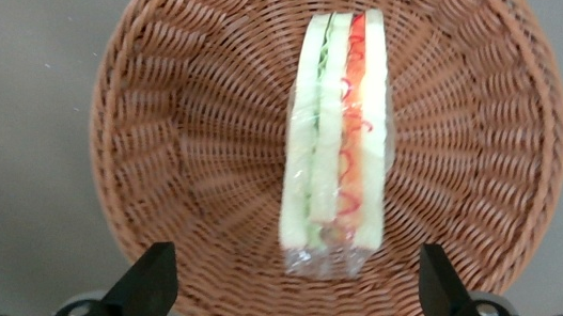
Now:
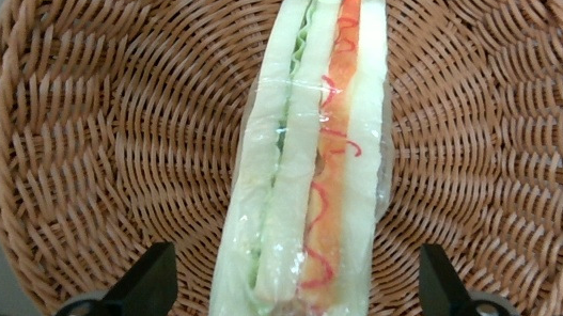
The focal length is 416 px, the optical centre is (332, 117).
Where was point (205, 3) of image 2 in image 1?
[247, 30]
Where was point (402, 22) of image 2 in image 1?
[397, 36]
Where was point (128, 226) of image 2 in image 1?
[192, 206]
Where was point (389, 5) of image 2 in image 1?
[386, 24]
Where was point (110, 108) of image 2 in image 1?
[176, 114]
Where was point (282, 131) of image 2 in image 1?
[317, 117]
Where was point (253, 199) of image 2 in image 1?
[302, 161]
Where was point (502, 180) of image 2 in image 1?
[483, 155]
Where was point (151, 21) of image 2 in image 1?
[206, 46]
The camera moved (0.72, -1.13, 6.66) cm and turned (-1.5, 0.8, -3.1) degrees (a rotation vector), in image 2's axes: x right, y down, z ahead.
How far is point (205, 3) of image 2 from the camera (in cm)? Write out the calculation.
In image 1: (247, 30)
Lens distortion: small
With the camera's turn undone = (247, 30) rotated by (1.5, -0.8, 3.1) degrees = (246, 14)
Shift in x = 246 - 205 = 41 px
Pixels from centre = 246 - 332 = -86 px
Depth = (focal length * move right - pixels from centre * move ahead) / shift = (416 * 0.72 - (-86) * 6.66) / 41 = (299.52 - (-572.76)) / 41 = 872.28 / 41 = 21.3 cm
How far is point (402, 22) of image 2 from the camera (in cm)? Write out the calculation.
In image 1: (397, 36)
Lens distortion: small
With the camera's turn undone = (397, 36) rotated by (1.5, -0.8, 3.1) degrees = (396, 28)
Shift in x = 396 - 402 = -6 px, too small to triangulate
Depth ≈ 21.5 cm
